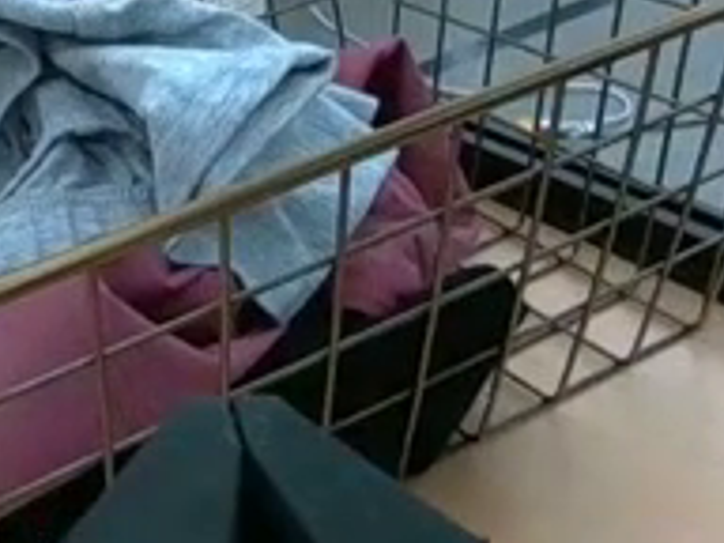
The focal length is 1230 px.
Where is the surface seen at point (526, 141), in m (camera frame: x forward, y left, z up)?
(0.463, -0.056, 0.048)

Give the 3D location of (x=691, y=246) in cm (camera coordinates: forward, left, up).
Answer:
(41.5, -10.0, 0.8)

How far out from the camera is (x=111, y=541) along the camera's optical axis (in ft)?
0.243

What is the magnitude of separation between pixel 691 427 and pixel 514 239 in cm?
10.4

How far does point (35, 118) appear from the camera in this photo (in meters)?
0.330

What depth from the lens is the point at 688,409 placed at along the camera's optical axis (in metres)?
0.366

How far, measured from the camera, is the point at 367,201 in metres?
0.319

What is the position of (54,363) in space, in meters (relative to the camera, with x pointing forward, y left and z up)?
(0.264, 0.069, -0.021)

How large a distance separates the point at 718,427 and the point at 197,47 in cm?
17.6

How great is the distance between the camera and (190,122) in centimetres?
28.3

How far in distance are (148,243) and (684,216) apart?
220mm

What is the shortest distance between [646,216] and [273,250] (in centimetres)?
15.6

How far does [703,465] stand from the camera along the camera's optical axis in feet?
1.136

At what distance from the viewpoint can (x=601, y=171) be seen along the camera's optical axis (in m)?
0.444

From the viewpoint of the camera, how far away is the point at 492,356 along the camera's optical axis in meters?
0.328

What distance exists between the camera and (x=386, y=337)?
30.4cm
